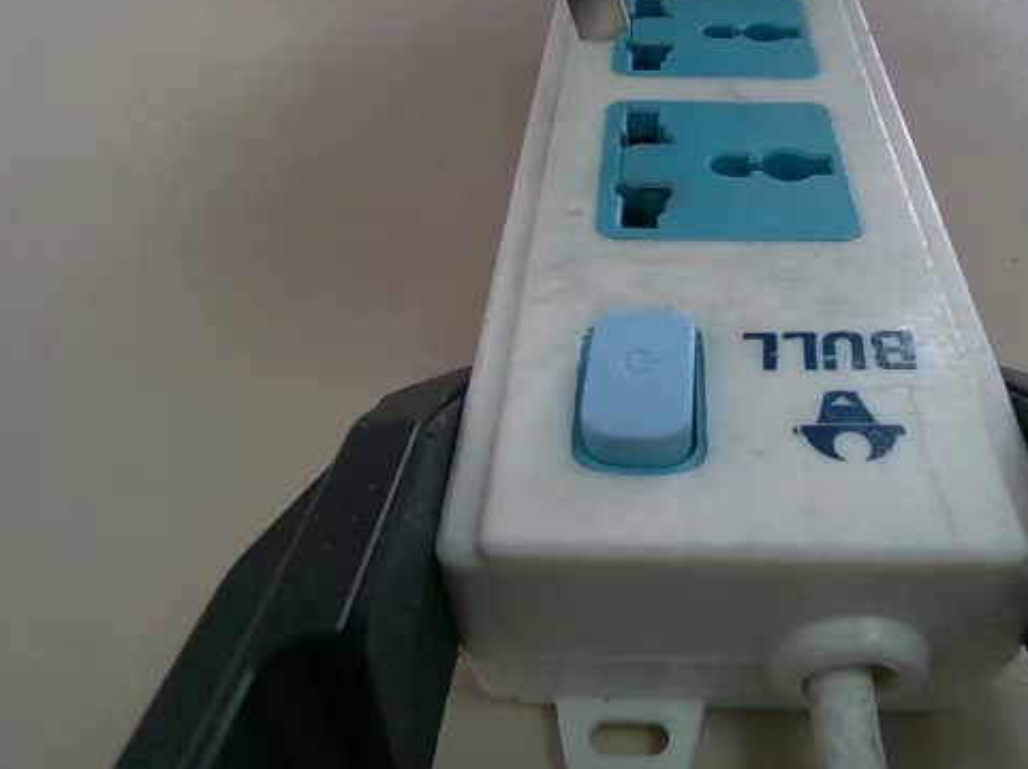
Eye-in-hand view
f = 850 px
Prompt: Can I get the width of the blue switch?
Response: 11 millimetres

